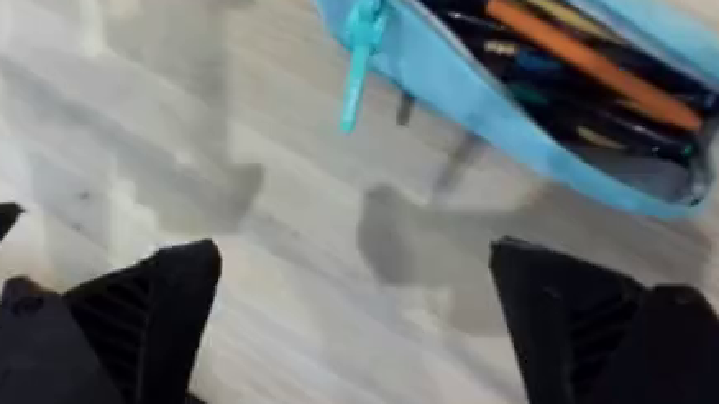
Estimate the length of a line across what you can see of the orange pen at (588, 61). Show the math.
True size ≈ 11.2 cm
Edge pixels: (490, 0), (698, 129)
Apparent size = √((698 − 490)² + (129 − 0)²) = 245 px
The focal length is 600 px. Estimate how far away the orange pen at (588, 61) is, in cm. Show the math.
Depth = focal length × true size ÷ apparent size = 600 × 11.2 ÷ 245 = 27.4 cm
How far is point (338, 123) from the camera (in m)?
0.376
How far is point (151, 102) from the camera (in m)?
0.419
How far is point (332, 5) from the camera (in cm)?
31.1
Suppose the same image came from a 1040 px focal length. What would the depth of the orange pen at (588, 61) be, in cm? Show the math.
Depth = focal length × true size ÷ apparent size = 1040 × 11.2 ÷ 245 = 47.5 cm
